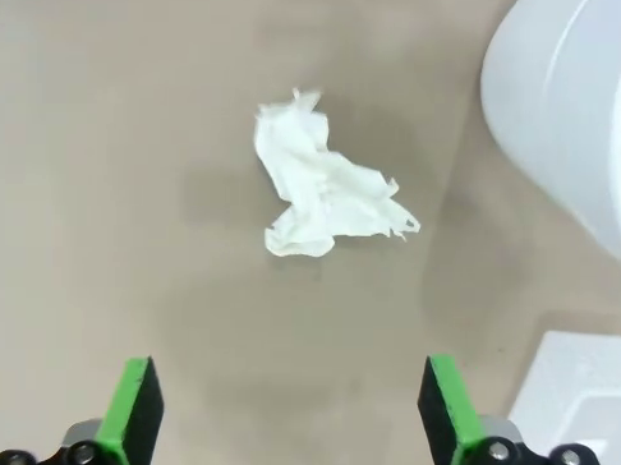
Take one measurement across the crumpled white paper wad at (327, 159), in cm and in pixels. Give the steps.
True size ~ 7.5 cm
Endpoints: (314, 91), (342, 235)
Apparent size = sqrt((342 - 314)**2 + (235 - 91)**2) = 147 px
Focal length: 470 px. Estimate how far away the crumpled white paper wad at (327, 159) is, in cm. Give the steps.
Distance = focal length * true size / apparent size = 470 * 7.5 / 147 = 24.0 cm
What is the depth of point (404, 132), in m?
0.233
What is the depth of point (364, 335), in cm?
28.7
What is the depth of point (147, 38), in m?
0.215
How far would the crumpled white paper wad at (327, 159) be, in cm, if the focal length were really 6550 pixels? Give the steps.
Distance = focal length * true size / apparent size = 6550 * 7.5 / 147 = 334.2 cm
